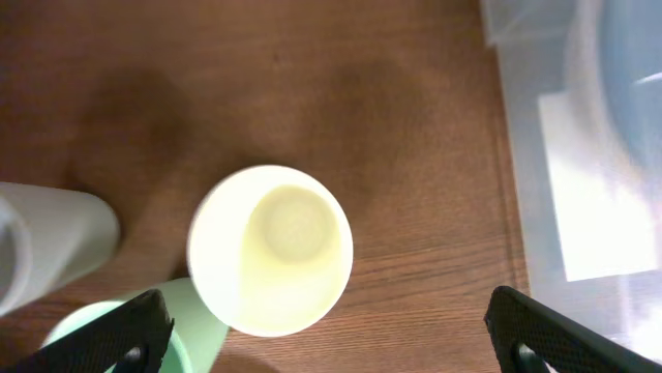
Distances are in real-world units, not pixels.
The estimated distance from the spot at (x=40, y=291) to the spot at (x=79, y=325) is 39 mm.
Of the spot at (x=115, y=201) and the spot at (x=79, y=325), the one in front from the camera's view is the spot at (x=79, y=325).
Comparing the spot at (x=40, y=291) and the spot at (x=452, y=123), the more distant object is the spot at (x=452, y=123).
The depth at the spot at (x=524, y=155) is 228 mm.
